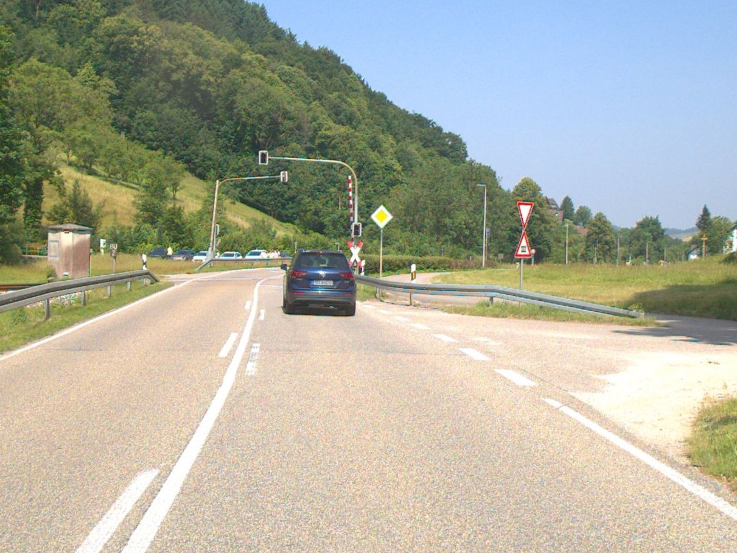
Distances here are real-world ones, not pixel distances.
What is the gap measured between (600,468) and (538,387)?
15.4 feet

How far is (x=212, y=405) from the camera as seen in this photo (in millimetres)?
10003

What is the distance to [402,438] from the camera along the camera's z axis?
333 inches

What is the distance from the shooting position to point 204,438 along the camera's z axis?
8.31 metres

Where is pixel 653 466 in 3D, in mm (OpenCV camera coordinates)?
(2163, 1370, 7528)

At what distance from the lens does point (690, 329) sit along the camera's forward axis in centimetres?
2286

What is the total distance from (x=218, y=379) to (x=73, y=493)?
5.82 metres

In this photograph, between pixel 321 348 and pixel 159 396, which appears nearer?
pixel 159 396

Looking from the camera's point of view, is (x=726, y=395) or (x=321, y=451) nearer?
(x=321, y=451)

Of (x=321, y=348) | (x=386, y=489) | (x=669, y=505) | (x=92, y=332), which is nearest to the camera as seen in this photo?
(x=669, y=505)

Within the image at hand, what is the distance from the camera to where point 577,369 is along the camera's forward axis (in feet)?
47.1

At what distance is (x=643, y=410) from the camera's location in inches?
416

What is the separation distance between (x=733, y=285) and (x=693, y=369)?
670 inches

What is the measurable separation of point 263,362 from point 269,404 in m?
4.06

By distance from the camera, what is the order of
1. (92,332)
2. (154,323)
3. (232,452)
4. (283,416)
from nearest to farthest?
(232,452) < (283,416) < (92,332) < (154,323)

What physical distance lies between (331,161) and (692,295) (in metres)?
22.9

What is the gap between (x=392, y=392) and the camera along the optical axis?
11.3 metres

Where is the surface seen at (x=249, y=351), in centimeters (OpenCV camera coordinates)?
(-188, 112, 1545)

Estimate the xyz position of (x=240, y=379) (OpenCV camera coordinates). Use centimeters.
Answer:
(-160, 122, 1223)

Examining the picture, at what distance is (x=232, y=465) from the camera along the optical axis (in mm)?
7243

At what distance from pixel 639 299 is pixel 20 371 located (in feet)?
70.8

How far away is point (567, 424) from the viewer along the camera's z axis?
9351 mm

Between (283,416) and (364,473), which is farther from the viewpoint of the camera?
(283,416)
